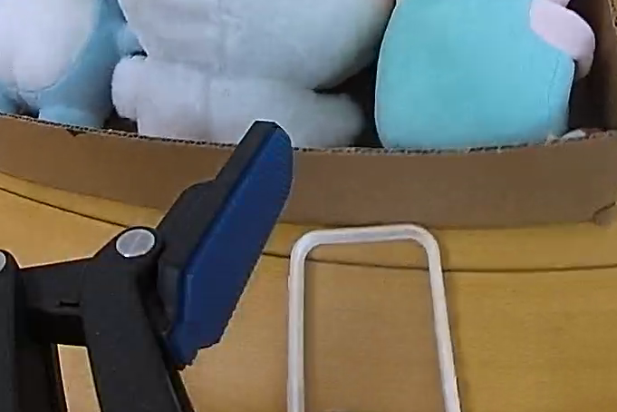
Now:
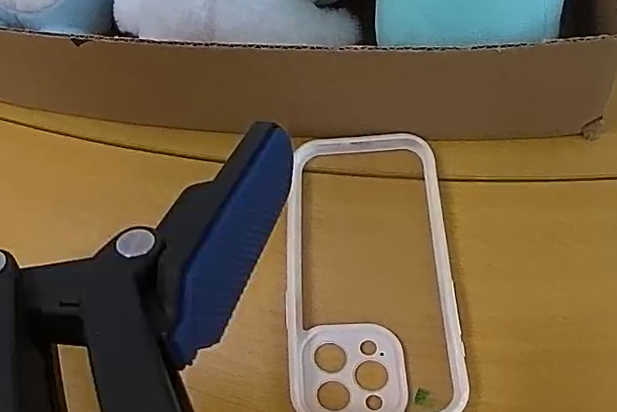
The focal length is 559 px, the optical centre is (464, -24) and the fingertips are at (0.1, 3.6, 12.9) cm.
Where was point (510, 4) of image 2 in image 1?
[513, 94]
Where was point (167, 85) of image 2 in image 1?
[163, 176]
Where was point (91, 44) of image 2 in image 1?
[86, 136]
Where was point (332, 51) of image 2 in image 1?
[323, 154]
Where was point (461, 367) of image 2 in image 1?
out of view
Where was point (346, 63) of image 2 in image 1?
[343, 163]
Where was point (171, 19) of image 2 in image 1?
[166, 110]
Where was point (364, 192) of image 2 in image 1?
[367, 283]
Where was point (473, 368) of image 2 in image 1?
out of view
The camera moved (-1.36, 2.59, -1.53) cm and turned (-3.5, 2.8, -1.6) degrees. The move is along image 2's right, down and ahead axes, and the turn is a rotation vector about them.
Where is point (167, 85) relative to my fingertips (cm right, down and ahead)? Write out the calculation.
Match in image 1: (163, 176)
Lens distortion: too large to triangulate
Depth ≈ 25.6 cm
Right of the camera ≈ -15.4 cm
Down from the camera ≈ 5.6 cm
From the fingertips = (right, down, depth) − fingertips = (-15.4, 5.6, 25.6) − (0.1, 3.6, 12.9) = (-15.5, 2.0, 12.7) cm
Would the fingertips close on that exact spot? no
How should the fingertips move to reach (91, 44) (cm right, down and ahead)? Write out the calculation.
Match in image 1: (86, 136)
Lens distortion: too large to triangulate
Depth ≈ 23.4 cm
Right of the camera ≈ -18.8 cm
Down from the camera ≈ 3.4 cm
From the fingertips = (right, down, depth) − fingertips = (-18.8, 3.4, 23.4) − (0.1, 3.6, 12.9) = (-18.9, -0.2, 10.5) cm
Would the fingertips close on that exact spot? no
